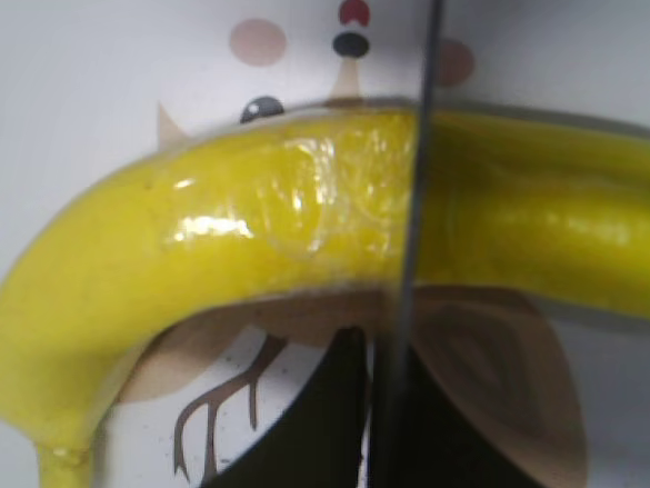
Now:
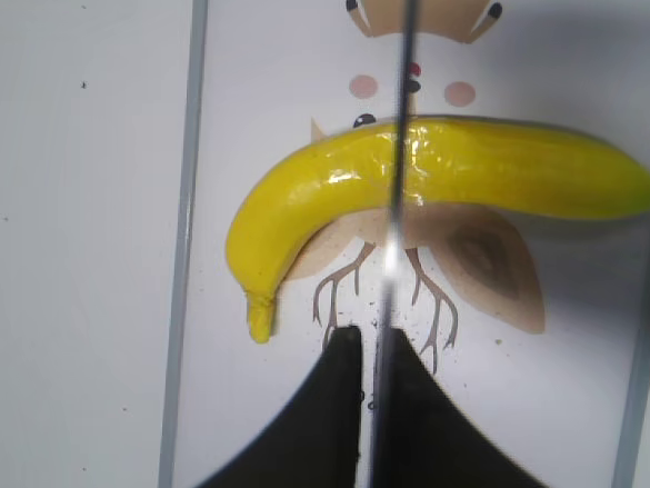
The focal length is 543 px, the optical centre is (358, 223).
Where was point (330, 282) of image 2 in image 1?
[204, 407]
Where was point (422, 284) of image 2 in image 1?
hidden
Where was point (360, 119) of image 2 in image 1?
[254, 107]
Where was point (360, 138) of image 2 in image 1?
[250, 149]
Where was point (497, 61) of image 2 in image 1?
[519, 1]
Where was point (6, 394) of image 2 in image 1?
out of view
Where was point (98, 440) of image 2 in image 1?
out of view
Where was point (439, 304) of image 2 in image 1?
hidden
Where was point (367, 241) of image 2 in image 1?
[271, 334]
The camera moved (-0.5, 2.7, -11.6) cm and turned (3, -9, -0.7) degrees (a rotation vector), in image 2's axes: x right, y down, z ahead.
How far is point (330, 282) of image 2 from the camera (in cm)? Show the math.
Same point in image 1: (204, 407)
Lens distortion: small
With the camera's turn undone = (204, 407) rotated by (-3, 9, 0.7) degrees = (289, 432)
Shift in y = 432 - 282 = 150 px
Pixels from centre = 432 - 223 = 209 px
Depth = (focal length * move down - pixels from centre * move ahead) / shift = (543 * 2.7 - 209 * (-11.6)) / 150 = (1466.1 - (-2424.4)) / 150 = 3890.5 / 150 = 25.9 cm
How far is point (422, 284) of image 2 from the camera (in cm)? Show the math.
Same point in image 1: hidden, so can't triangulate
Depth by eye ~ 25.1 cm
